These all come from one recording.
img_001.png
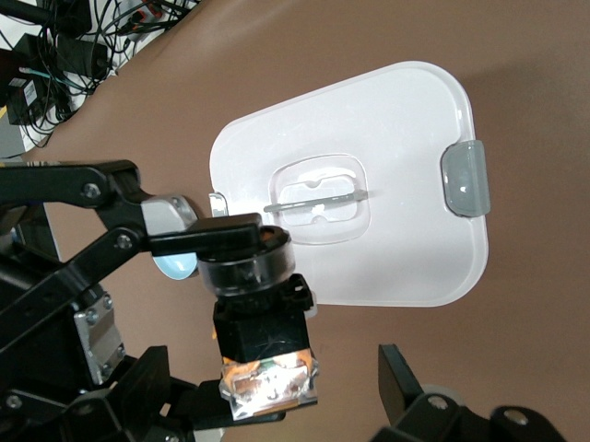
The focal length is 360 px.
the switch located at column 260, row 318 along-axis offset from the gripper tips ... 0.018m.
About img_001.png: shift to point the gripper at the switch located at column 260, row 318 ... Left: 0.008m, up: 0.009m.
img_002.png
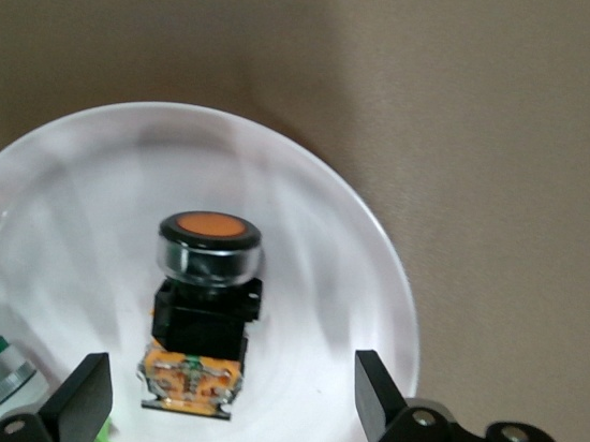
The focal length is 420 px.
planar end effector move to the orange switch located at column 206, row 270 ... Left: 0.006m, up: 0.044m.
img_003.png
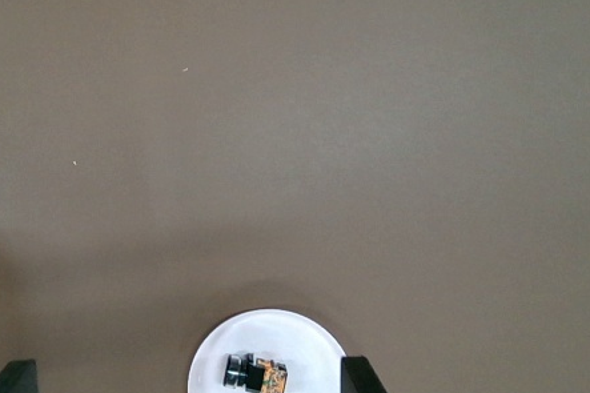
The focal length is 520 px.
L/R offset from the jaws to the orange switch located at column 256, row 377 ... Right: 0.050m.
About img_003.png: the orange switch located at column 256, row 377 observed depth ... 0.552m.
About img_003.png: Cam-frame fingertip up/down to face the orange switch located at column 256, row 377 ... Down.
